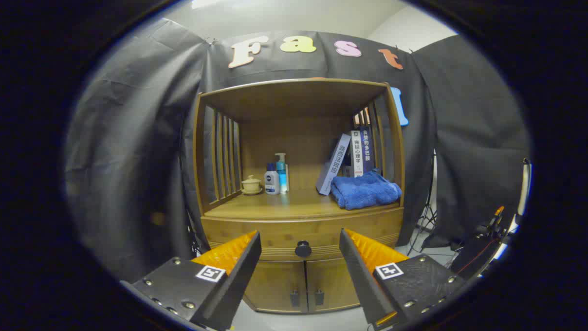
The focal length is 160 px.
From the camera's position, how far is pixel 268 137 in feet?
2.289

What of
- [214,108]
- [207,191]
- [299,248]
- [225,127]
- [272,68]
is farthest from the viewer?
[272,68]

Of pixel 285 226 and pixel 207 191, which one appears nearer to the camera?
pixel 285 226

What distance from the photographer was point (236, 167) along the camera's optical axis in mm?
647

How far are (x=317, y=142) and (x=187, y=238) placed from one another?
0.876 meters

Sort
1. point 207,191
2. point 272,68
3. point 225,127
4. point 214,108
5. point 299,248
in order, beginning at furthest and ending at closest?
point 272,68 → point 225,127 → point 214,108 → point 207,191 → point 299,248

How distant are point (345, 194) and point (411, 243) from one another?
1164 mm

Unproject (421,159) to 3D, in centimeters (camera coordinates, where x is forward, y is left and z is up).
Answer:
(79.6, -82.4, 5.9)

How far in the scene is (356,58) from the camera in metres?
0.737

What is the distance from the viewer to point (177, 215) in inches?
24.04

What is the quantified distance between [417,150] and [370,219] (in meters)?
0.808

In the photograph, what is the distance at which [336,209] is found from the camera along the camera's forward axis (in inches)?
14.56

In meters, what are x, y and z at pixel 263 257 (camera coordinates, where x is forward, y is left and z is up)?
(0.334, 0.082, -0.263)

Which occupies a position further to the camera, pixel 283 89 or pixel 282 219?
pixel 283 89

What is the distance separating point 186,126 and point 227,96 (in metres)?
0.474

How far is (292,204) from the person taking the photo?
44.7 centimetres

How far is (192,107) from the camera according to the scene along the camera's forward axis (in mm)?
694

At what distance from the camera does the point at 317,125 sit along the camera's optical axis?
69.5 cm

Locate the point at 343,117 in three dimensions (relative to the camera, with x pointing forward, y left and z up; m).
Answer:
(0.691, -0.228, 0.263)

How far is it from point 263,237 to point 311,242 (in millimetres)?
113

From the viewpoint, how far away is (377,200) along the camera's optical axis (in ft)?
1.099

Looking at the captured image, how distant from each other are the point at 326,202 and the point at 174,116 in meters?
0.834

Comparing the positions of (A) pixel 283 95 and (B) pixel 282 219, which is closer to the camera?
(B) pixel 282 219
